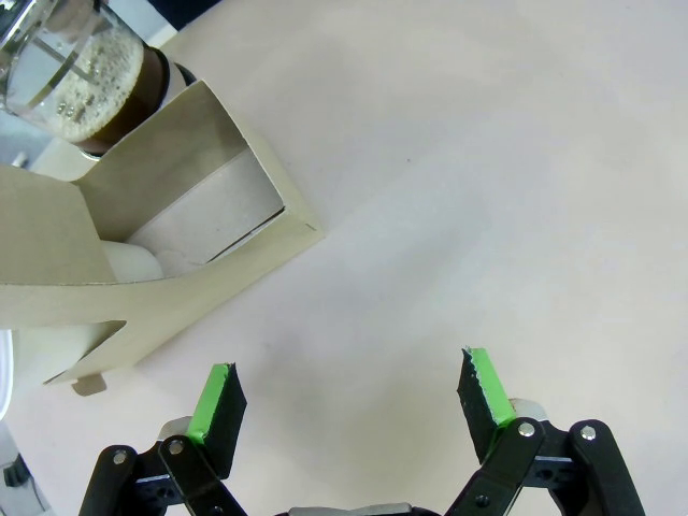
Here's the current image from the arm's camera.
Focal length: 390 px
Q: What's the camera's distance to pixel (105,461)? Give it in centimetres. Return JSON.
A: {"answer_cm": 8.0}
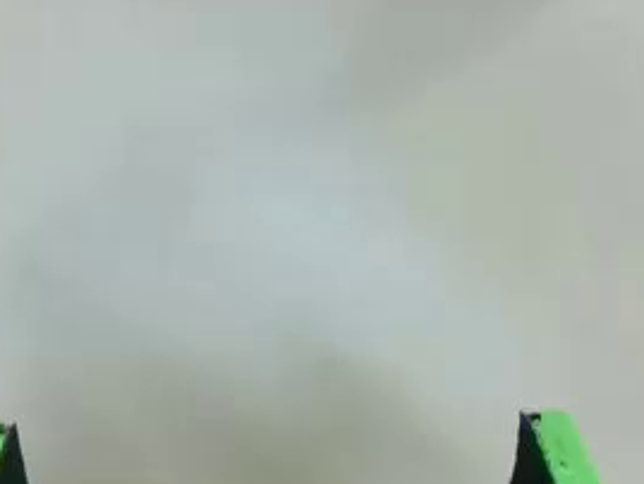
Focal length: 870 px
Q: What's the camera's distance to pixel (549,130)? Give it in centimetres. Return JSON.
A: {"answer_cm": 27.9}
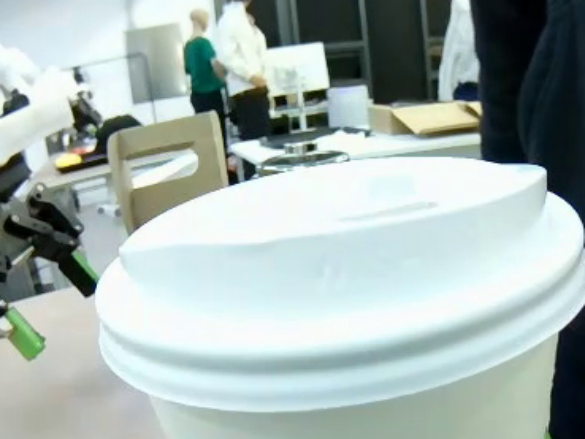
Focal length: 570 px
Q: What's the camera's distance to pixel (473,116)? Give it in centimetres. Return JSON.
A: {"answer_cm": 171.7}
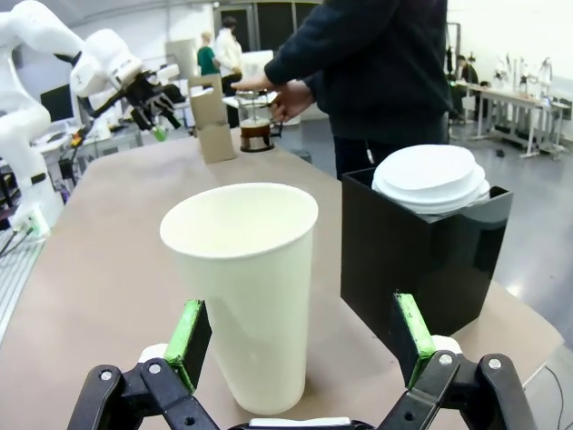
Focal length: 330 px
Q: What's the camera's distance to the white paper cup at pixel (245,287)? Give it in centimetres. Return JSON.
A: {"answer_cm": 15.7}
